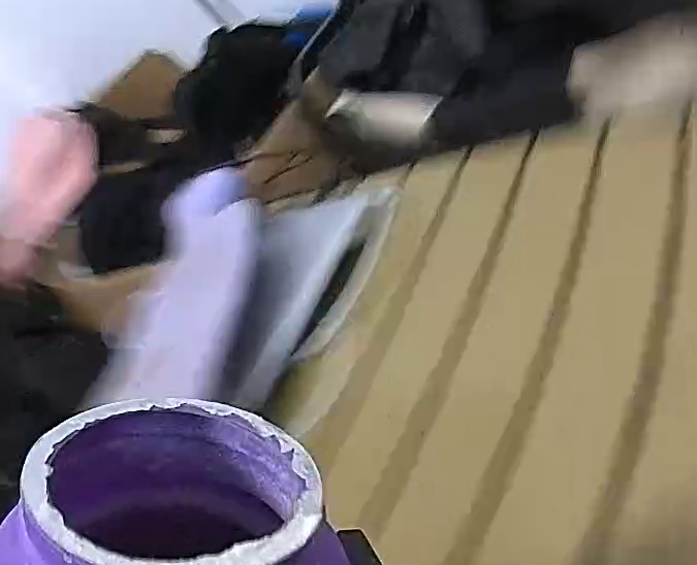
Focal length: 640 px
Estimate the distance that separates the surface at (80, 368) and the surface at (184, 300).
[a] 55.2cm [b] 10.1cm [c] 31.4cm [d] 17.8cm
a
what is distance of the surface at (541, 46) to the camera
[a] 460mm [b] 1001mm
a
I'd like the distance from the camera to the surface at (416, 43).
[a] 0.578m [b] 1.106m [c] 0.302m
a
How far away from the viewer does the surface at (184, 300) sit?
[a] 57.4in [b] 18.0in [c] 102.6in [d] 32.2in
b
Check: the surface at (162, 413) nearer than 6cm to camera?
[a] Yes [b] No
b
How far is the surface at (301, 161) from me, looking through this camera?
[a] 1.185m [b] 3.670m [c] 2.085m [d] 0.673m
d
